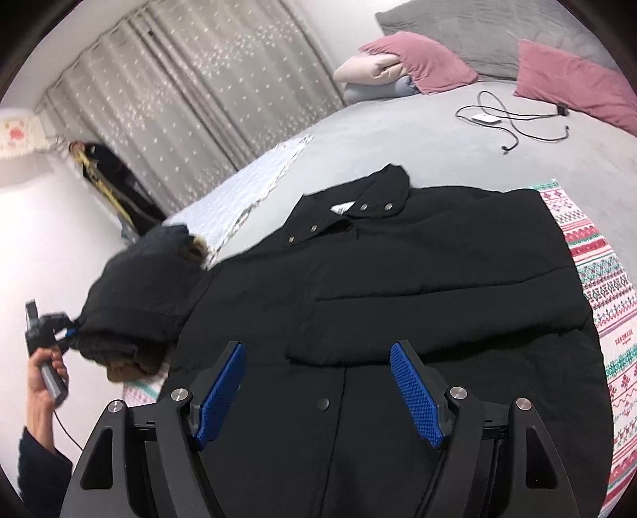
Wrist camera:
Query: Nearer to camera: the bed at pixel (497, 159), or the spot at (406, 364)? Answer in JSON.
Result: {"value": "spot at (406, 364)"}
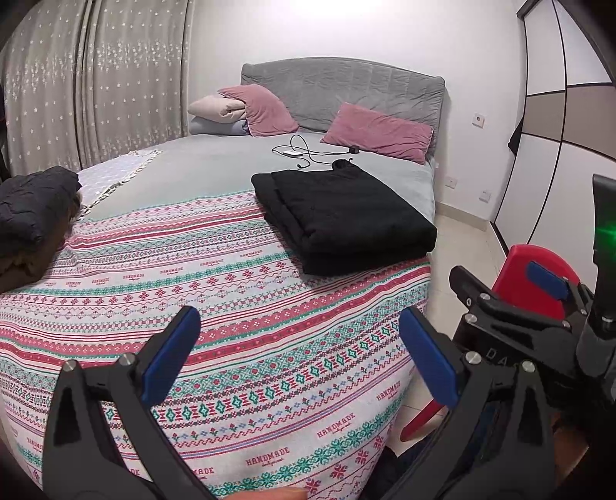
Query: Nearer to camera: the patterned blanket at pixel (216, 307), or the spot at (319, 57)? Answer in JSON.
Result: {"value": "patterned blanket at pixel (216, 307)"}
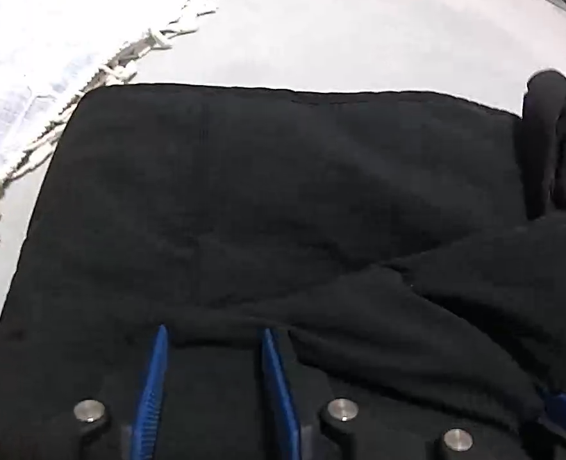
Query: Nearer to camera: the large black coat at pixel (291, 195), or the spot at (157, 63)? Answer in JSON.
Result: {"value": "large black coat at pixel (291, 195)"}
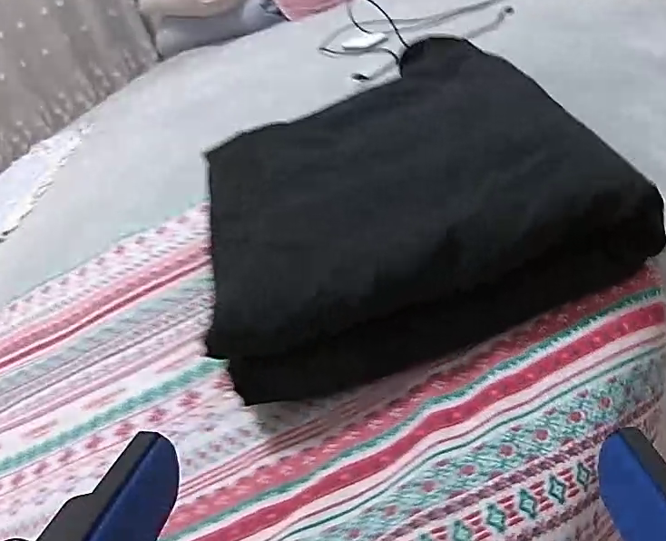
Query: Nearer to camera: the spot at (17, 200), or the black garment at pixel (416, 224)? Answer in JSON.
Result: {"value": "black garment at pixel (416, 224)"}
